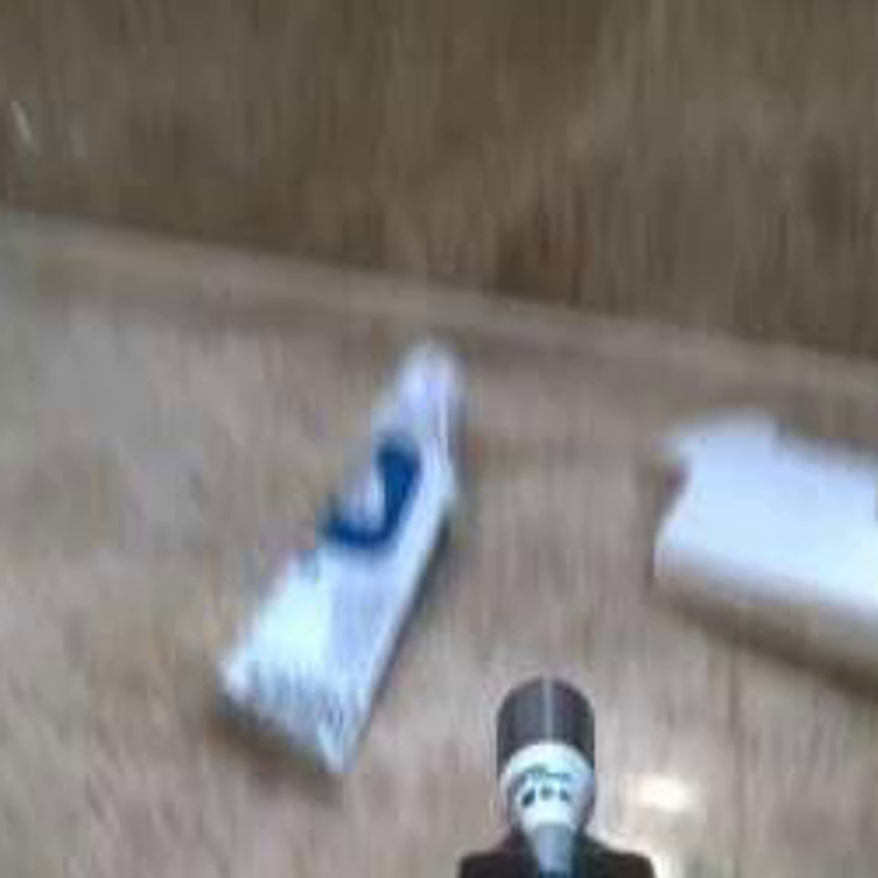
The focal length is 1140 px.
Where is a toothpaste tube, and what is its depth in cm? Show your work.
Pixel: (309, 666)
Edge pixels: (275, 731), (454, 427)
Size in the image = sqrt((454 - 275)^2 + (731 - 427)^2) = 353 px
Actual size ≈ 11.5 cm
Depth = focal length * actual size / size in the image = 1140 * 11.5 / 353 = 37.1 cm
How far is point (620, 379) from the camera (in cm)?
46.7
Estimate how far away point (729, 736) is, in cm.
32.1
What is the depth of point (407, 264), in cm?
52.0
